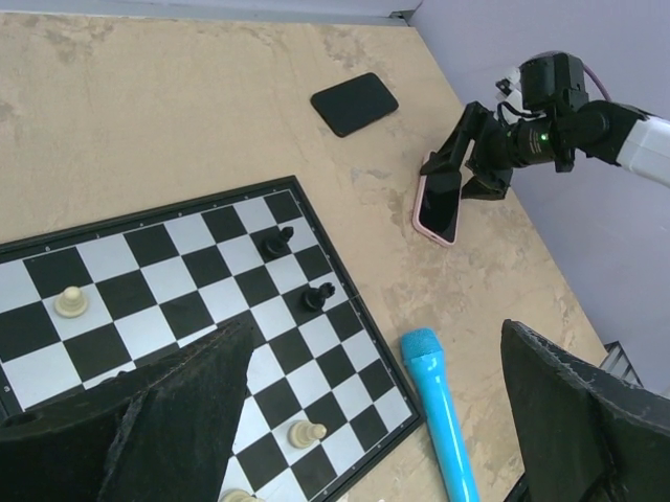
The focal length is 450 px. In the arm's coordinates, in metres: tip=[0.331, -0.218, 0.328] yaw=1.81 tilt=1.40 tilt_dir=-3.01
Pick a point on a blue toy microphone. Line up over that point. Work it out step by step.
Blue toy microphone: at (420, 344)
Going straight down, the gripper lands at: (179, 440)
Gap right in the picture ~ 0.223 m
Gap up in the picture ~ 0.116 m
Picture right, in the arm's axes = (cos(yaw), sin(yaw)) = (cos(1.81), sin(1.81)) = (-0.237, 0.972)
Picture up, in the arm's axes = (-sin(yaw), cos(yaw)) = (-0.972, -0.237)
Move = gap right * picture right + gap up * picture up = 0.223 * (-0.237, 0.972) + 0.116 * (-0.972, -0.237) = (-0.166, 0.189) m
Target = tip + move = (0.331, -0.218) + (-0.166, 0.189) = (0.165, -0.029) m
Distance to move = sqrt((-0.166)**2 + 0.189**2) = 0.252 m
Lined up already (within 0.02 m)? 0.252 >= 0.02, so no
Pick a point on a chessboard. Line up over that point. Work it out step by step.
Chessboard: at (170, 267)
Going straight down, the gripper lands at: (179, 440)
Gap right in the picture ~ -0.044 m
Gap up in the picture ~ 0.138 m
Picture right, in the arm's axes = (cos(yaw), sin(yaw)) = (cos(1.81), sin(1.81)) = (-0.237, 0.972)
Picture up, in the arm's axes = (-sin(yaw), cos(yaw)) = (-0.972, -0.237)
Move = gap right * picture right + gap up * picture up = -0.044 * (-0.237, 0.972) + 0.138 * (-0.972, -0.237) = (-0.124, -0.075) m
Target = tip + move = (0.331, -0.218) + (-0.124, -0.075) = (0.207, -0.293) m
Distance to move = sqrt((-0.124)**2 + (-0.075)**2) = 0.145 m
Lined up already (within 0.02 m)? 0.145 >= 0.02, so no
